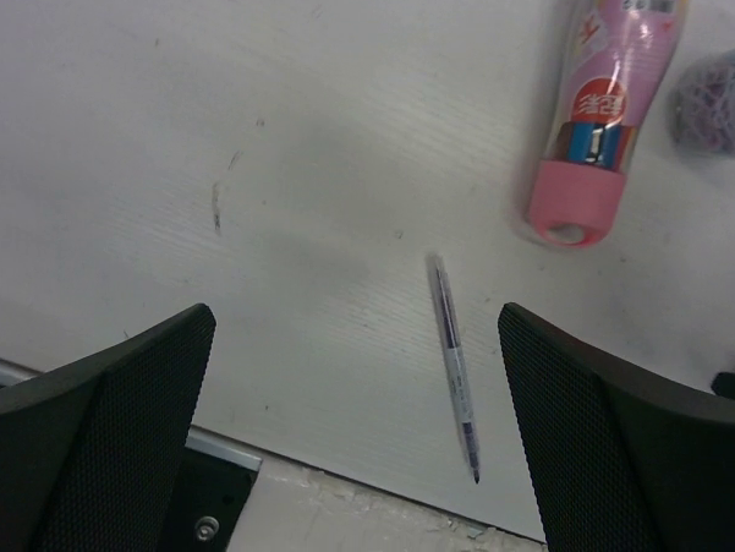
fingertip plane to the pink-capped tube at pixel (627, 26) (millimetres): 139
lateral correction for the pink-capped tube at pixel (627, 26) (millimetres; count right as positive): 123
hand lateral shift for the thin grey pen at pixel (439, 283) (millimetres; positive means right): 45
